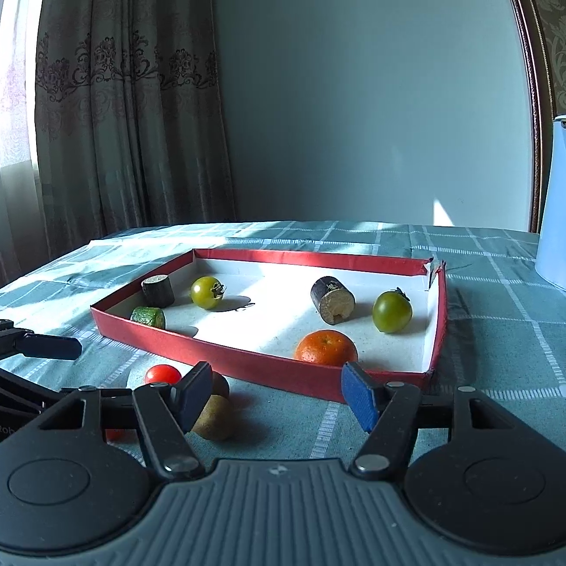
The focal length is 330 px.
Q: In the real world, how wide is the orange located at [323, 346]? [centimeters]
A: Roughly 4.0cm
